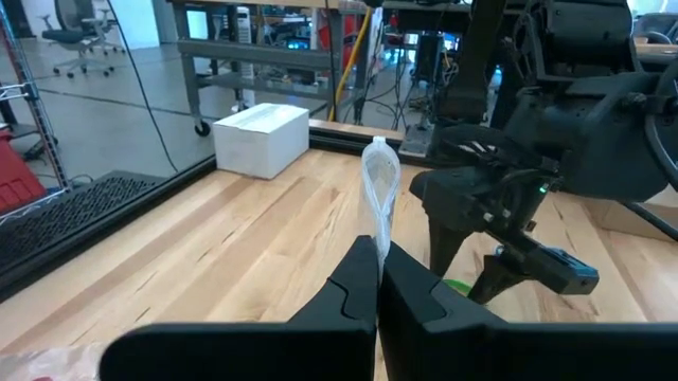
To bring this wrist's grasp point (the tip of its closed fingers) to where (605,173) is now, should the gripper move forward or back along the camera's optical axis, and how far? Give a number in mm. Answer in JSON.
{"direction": "forward", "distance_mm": 102}

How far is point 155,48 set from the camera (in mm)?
5256

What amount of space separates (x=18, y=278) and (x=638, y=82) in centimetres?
52.4

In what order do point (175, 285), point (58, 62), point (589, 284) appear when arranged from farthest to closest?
point (58, 62) > point (175, 285) > point (589, 284)

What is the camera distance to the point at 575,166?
218 millimetres

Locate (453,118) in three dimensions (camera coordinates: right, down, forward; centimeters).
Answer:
(18.6, -12.6, 56.9)

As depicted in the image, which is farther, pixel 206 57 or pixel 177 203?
pixel 206 57

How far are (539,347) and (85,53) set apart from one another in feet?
20.161

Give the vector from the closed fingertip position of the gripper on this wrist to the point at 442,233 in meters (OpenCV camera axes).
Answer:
(0.087, 0.019, 0.221)

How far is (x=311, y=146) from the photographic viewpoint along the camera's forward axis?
2.259 ft

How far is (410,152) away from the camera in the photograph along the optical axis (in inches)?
25.04

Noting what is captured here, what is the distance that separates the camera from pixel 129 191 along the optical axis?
80.4 centimetres

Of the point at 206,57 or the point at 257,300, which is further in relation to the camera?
the point at 206,57

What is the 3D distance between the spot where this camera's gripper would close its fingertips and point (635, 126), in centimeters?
19.7

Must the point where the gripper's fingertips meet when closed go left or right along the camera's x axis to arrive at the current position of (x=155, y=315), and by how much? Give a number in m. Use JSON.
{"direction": "left", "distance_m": 0.179}

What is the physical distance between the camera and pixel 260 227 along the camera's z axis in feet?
1.456

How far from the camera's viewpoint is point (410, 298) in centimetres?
6.7

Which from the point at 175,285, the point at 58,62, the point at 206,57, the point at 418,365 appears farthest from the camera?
the point at 58,62

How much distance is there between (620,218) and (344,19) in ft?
6.490

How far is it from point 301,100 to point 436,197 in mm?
3285

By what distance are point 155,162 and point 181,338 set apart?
2.595m

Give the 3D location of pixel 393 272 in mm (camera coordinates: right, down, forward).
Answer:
(12, 18, 79)

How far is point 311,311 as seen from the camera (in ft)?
0.200

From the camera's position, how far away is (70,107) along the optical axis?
329.4 cm

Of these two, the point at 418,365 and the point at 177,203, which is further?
the point at 177,203

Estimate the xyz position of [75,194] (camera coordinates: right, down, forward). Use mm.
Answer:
(-608, 1, 776)

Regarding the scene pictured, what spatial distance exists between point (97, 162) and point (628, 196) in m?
2.735
